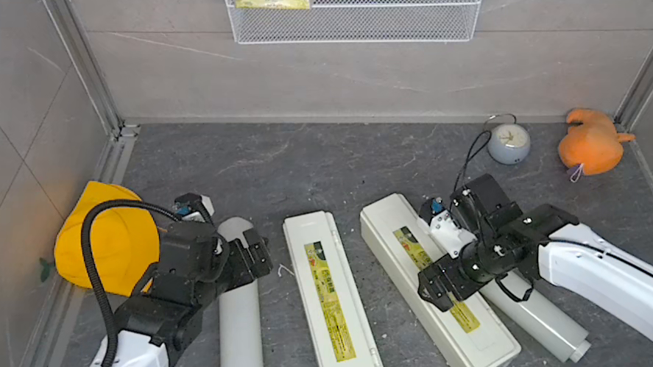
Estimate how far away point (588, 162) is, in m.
1.08
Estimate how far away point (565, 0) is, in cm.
102.8
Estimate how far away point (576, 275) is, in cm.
56.8
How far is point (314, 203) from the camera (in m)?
1.09
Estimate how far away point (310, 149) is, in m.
1.19
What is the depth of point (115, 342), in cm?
54.5
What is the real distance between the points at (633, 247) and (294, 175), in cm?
68.1
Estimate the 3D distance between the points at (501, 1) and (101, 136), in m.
0.93
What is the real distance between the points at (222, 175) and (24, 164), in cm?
36.3
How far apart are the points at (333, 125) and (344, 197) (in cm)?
20.0
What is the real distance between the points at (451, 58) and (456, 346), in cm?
59.9
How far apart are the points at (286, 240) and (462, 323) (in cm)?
32.7
